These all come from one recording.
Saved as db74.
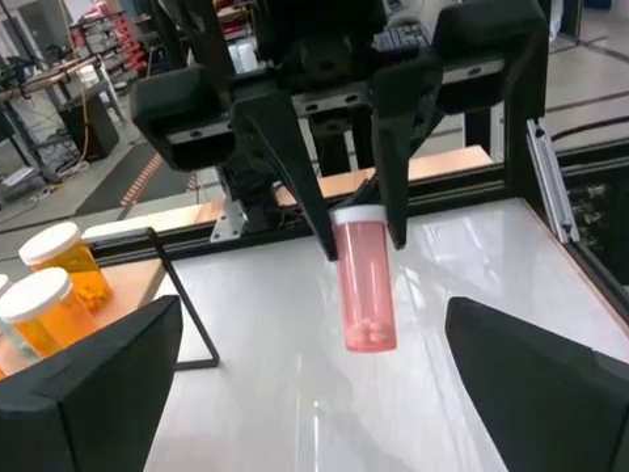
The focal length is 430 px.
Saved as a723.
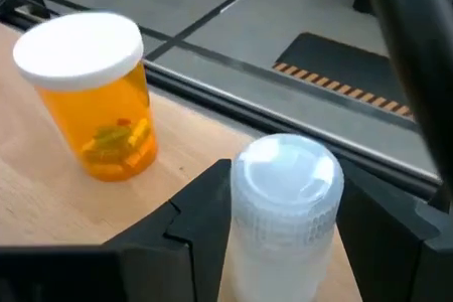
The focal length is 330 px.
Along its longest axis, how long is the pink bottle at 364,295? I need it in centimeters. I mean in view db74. 6.2 cm
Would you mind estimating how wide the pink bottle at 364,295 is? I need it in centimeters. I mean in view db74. 2.2 cm
